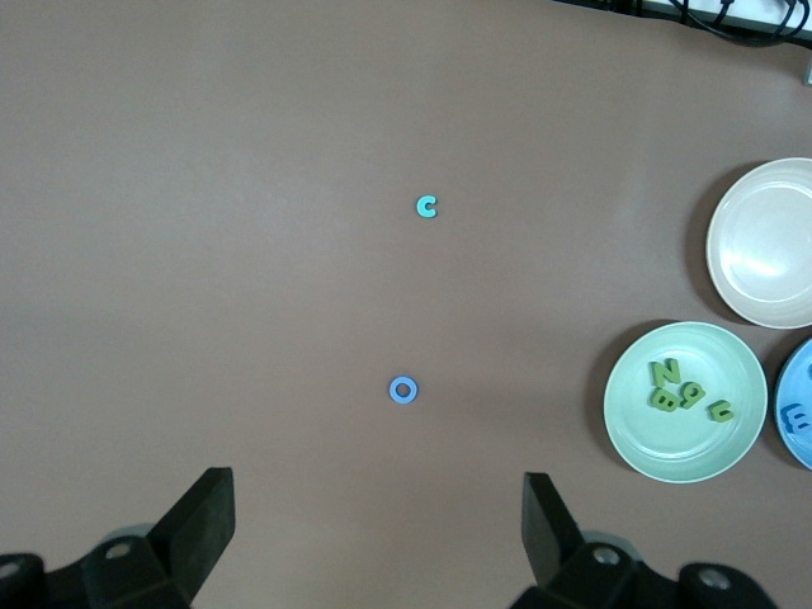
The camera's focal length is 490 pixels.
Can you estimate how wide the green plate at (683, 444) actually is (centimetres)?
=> around 19.7 centimetres
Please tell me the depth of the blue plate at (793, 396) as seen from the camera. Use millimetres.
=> around 600 millimetres
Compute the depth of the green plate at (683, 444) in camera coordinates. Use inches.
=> around 23.9 inches
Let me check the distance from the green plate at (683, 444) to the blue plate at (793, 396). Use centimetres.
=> around 14.6 centimetres
